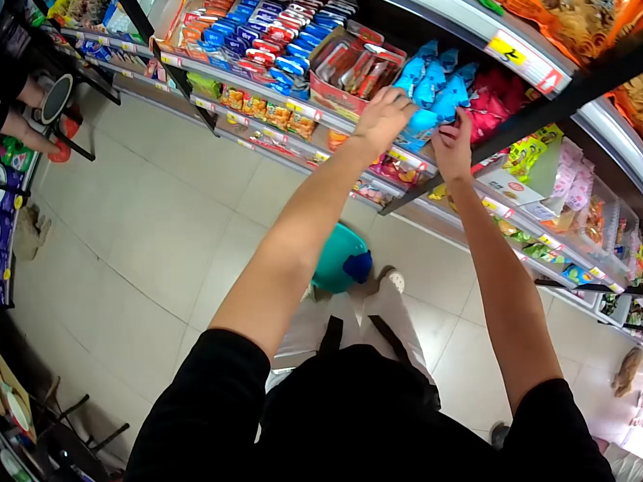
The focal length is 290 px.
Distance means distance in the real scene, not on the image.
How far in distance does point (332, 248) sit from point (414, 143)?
2.544ft

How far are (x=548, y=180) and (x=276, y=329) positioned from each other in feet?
2.127

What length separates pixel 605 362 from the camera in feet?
4.549

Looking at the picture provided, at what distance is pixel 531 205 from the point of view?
587 millimetres

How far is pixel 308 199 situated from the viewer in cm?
28.3

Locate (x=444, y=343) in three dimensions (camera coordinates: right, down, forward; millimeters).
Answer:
(607, 533, 1343)

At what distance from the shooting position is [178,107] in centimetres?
126.7

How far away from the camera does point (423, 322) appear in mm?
1356

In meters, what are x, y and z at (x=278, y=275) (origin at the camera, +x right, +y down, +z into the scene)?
(-0.035, 0.027, 0.234)

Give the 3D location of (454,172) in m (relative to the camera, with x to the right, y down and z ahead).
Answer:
(0.200, -0.105, 0.404)

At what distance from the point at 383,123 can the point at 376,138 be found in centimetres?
2.7

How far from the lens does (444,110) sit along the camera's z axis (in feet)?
1.557

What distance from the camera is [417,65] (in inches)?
18.72

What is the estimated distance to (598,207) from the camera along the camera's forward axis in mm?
568

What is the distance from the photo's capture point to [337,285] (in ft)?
4.164
